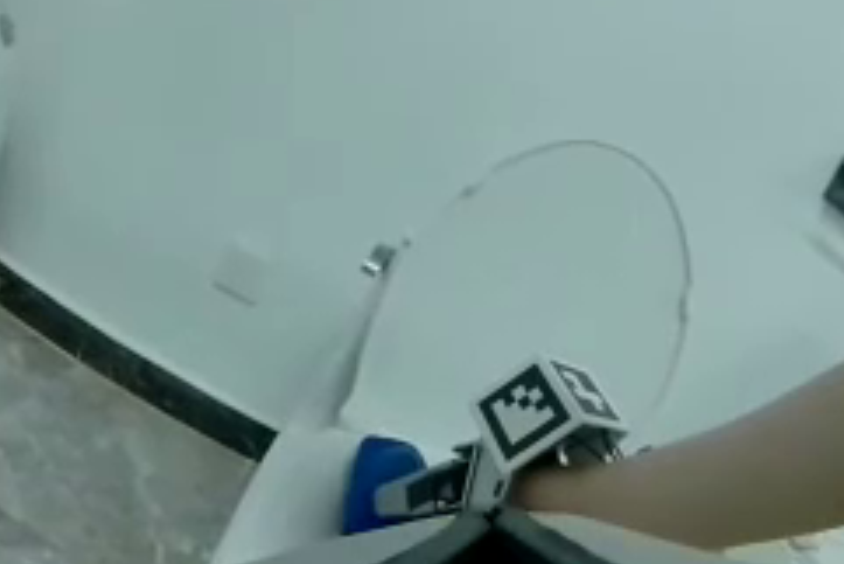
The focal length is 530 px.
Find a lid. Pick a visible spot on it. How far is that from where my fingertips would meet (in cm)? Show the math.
Where the fingertips would meet: at (504, 498), depth ≈ 11.0 cm
Lid: at (562, 253), depth ≈ 59.9 cm
Ahead = object depth − fingertip depth = 59.9 − 11.0 = 48.9 cm
Right of the fingertips ≈ 9.9 cm
Down from the fingertips ≈ -5.5 cm
Distance = √(ahead² + right² + down²) = √(48.9² + 9.9² + (-5.5)²) = 50.2 cm
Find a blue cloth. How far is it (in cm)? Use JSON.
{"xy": [379, 460], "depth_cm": 44.4}
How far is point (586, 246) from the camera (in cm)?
60.2
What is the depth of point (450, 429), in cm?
58.5
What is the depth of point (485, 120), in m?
0.87
